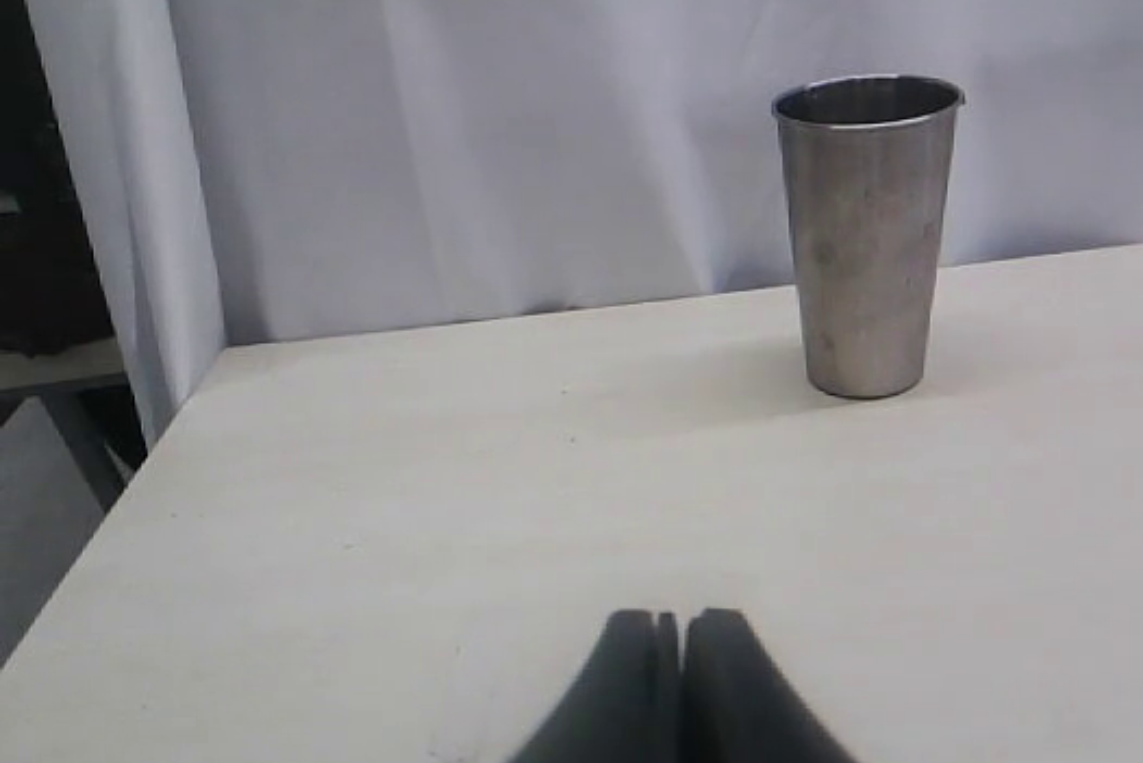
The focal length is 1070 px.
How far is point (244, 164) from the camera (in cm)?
63.1
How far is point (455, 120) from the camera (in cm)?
62.4
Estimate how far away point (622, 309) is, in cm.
67.9
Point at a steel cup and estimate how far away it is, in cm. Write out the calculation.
Pixel: (868, 238)
Endpoints: (864, 77), (905, 389)
Size in pixels = sqrt((905 - 864)^2 + (389 - 77)^2) = 315 px
Actual size: about 15.7 cm
Distance from the camera = focal length * actual size / size in pixels = 1070 * 15.7 / 315 = 53.3 cm
